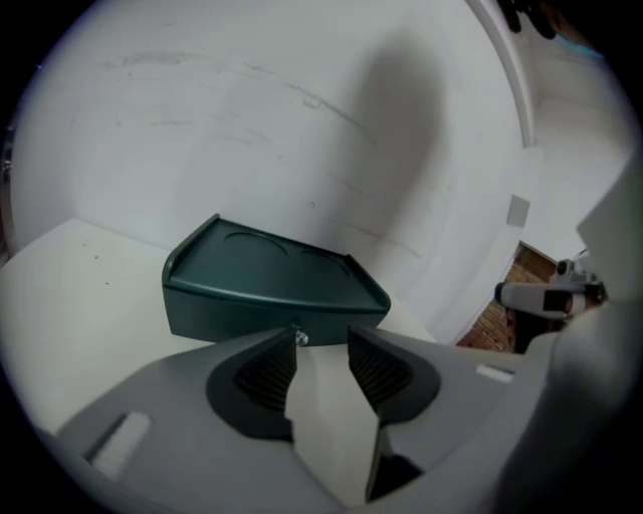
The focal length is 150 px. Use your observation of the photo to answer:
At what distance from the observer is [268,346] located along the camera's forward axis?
0.221 ft

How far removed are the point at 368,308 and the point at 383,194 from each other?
209 millimetres

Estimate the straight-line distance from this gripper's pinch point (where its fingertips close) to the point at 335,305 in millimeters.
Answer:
44

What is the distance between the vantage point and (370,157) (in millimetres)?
220

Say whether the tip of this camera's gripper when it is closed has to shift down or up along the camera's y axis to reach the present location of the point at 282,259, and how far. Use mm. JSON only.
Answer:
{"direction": "up", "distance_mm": 49}

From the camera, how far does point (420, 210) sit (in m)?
0.314

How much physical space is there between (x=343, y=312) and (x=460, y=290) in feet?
3.425

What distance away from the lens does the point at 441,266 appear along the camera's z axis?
479mm

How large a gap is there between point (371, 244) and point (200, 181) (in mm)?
315

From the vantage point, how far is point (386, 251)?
0.337 meters

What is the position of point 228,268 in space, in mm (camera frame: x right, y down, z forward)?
(-86, 12, 125)

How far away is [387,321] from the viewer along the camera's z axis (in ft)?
0.999

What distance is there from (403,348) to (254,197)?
0.752ft

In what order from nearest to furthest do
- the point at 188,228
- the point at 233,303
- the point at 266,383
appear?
the point at 266,383
the point at 233,303
the point at 188,228

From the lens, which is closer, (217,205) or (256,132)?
(256,132)

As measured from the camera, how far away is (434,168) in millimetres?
271

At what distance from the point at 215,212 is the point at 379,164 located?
0.895ft

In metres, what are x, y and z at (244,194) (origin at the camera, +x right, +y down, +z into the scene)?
(-0.109, -0.086, 0.189)

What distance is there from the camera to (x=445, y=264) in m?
0.485

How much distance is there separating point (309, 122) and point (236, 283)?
0.221 metres

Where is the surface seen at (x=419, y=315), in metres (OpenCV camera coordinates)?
(0.459, 0.286, 0.625)

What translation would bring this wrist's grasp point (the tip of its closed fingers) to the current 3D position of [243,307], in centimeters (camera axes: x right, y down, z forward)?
(-7.2, -1.2, 0.1)

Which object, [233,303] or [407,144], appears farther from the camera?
[407,144]

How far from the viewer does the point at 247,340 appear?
0.232 feet

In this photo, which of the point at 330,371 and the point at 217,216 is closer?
the point at 330,371

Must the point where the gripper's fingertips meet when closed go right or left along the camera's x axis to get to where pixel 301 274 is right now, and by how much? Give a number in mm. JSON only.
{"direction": "left", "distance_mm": 33}

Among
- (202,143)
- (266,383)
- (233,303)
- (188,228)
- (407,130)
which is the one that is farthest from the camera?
(407,130)
